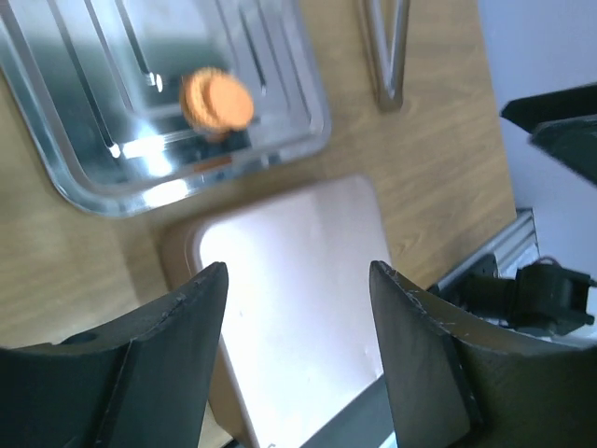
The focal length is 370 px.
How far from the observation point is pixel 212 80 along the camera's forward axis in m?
0.30

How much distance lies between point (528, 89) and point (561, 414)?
0.78 m

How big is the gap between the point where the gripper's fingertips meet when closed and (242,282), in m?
0.11

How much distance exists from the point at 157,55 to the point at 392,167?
0.30 m

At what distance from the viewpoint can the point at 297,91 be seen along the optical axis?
374 mm

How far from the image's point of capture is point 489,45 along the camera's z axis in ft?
2.22

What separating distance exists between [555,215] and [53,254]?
0.81 meters

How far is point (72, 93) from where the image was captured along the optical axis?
0.812 feet

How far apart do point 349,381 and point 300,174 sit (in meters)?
0.20

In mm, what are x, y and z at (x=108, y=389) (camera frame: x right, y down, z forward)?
(-32, 26, 59)

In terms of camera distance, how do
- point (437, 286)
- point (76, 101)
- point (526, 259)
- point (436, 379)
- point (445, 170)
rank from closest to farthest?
1. point (436, 379)
2. point (76, 101)
3. point (437, 286)
4. point (445, 170)
5. point (526, 259)

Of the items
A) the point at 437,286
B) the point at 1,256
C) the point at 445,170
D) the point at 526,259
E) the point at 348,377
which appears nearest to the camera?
the point at 1,256

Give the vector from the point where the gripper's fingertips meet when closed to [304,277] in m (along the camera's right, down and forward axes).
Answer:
(0.004, 0.021, 0.131)

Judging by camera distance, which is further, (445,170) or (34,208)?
(445,170)

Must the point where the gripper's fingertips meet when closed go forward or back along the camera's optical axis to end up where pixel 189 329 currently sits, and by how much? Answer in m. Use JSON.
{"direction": "back", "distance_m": 0.049}

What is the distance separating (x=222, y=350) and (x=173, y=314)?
16.1cm

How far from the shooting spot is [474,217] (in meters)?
0.60

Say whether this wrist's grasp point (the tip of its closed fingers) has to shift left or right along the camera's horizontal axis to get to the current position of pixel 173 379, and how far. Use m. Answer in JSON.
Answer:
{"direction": "left", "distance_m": 0.029}

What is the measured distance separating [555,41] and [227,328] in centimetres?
72.2

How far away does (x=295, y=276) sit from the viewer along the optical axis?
0.28 m

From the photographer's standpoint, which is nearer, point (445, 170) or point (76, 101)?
point (76, 101)

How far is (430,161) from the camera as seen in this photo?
1.716 feet

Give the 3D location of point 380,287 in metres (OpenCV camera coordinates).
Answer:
(0.028, 0.022, 0.133)

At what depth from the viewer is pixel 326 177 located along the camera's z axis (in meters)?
0.40

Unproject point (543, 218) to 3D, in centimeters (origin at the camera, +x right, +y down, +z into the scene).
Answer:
(48.2, -1.6, 72.1)

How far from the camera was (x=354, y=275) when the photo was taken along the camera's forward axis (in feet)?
1.03

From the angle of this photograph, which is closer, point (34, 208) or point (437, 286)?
point (34, 208)
